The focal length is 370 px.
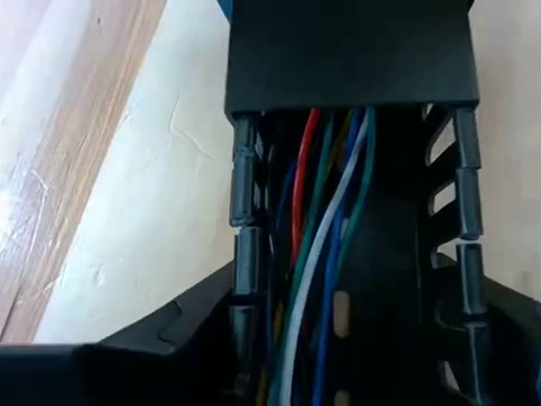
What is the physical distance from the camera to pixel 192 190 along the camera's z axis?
0.15 meters

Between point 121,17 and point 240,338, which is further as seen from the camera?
point 121,17

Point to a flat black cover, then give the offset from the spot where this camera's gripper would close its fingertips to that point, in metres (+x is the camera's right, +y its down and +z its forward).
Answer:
[352, 56], offset (-0.003, -0.054, -0.025)

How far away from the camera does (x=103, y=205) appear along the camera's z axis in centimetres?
15.7

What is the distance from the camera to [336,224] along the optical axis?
0.10 meters

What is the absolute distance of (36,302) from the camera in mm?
152

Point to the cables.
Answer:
(322,226)

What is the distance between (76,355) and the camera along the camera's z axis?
0.04 metres

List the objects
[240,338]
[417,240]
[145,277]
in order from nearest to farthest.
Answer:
1. [240,338]
2. [417,240]
3. [145,277]

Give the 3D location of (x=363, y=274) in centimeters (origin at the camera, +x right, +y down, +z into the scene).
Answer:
(2.8, 2.2, 10.8)

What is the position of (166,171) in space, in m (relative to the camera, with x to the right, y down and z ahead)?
(-0.042, -0.013, 0.155)

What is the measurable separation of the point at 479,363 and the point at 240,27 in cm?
8.9

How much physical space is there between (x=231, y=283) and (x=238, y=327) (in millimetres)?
13

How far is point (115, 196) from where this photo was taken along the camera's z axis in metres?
0.16

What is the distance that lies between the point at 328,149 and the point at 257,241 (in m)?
0.04

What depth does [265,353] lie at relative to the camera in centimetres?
8.0

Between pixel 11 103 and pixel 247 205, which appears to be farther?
pixel 11 103

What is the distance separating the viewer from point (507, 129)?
13.3 centimetres

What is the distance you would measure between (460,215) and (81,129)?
15.7cm
